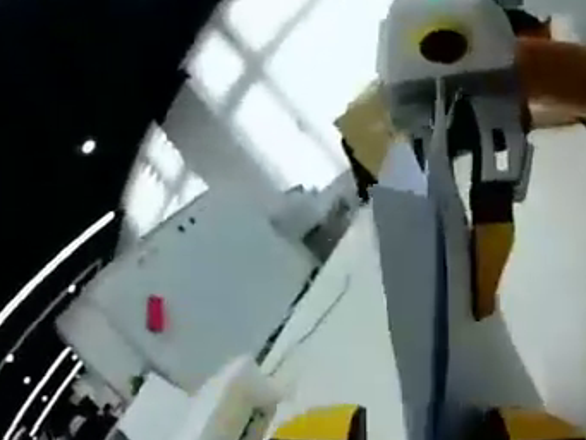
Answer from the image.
real distance point <148, 133> to point <205, 155>: 85cm
nearer the camera, point <219, 384> or point <234, 298>: point <219, 384>
which farther point <347, 263> or point <148, 133>: point <148, 133>
measured depth of point <205, 155>: 332cm
